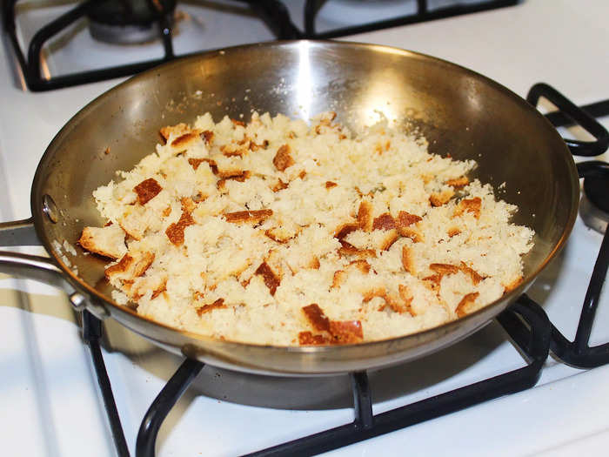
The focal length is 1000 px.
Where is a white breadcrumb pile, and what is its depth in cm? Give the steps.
Position in the image: (302, 234)
Edge pixels: (86, 227), (528, 241)
Span in pixels = sqrt((528 - 86)^2 + (241 - 227)^2) = 442 px
Real span: about 24.2 cm
Depth = focal length * real span / span in pixels = 1000 * 24.2 / 442 = 54.8 cm
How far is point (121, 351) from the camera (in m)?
0.529
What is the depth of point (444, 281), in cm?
51.0
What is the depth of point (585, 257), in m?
0.584
